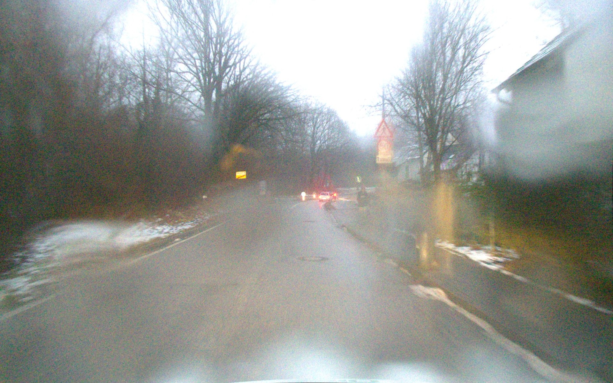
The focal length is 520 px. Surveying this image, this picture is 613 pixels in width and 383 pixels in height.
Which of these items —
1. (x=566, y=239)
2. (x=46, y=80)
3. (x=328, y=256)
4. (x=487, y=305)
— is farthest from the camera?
(x=46, y=80)

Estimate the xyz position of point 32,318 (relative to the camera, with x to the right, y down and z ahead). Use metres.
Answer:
(-3.48, 1.54, 6.43)

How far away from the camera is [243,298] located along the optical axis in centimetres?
767

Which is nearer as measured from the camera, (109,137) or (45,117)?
(45,117)

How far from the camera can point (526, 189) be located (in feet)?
26.1

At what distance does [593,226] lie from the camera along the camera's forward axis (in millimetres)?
6495

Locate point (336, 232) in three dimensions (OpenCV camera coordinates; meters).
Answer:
(0.98, 1.63, 20.18)

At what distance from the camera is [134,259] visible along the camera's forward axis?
1167 centimetres

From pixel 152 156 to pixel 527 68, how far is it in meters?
18.1

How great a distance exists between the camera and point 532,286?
303 inches

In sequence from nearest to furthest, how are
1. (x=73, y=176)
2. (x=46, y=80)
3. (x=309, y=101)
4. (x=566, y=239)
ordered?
(x=566, y=239) < (x=46, y=80) < (x=73, y=176) < (x=309, y=101)

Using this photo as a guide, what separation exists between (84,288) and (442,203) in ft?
39.3

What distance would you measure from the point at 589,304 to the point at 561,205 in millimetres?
1294

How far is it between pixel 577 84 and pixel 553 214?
7346 millimetres

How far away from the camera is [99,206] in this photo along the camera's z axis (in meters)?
21.4

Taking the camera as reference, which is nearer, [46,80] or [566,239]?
[566,239]

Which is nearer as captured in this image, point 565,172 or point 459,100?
point 565,172

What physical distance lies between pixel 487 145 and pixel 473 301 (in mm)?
17977

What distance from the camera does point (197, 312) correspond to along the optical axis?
687cm

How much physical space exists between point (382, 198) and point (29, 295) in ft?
142

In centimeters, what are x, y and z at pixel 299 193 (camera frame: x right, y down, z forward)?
(-184, 82, 7902)

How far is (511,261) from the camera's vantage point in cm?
936

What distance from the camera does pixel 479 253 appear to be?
11.0 meters
